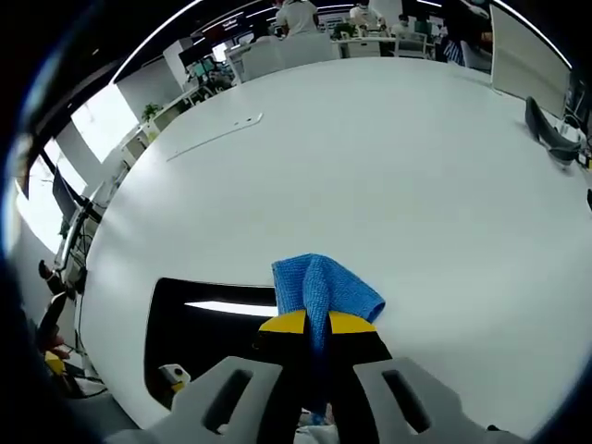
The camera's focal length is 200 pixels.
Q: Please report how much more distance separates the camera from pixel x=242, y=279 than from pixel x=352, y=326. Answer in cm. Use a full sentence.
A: Measured from the camera, pixel x=242, y=279 sits behind pixel x=352, y=326 by 7.5 centimetres.
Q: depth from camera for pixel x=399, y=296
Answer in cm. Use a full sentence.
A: The photo places pixel x=399, y=296 at a depth of 12.8 centimetres.
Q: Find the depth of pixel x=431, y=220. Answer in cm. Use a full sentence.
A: The estimated depth of pixel x=431, y=220 from the camera is 15.2 centimetres.
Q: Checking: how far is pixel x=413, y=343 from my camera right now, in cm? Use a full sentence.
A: Relative to the camera, pixel x=413, y=343 sits at a depth of 10.6 centimetres.
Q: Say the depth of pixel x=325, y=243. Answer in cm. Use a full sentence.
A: Relative to the camera, pixel x=325, y=243 sits at a depth of 16.6 centimetres.
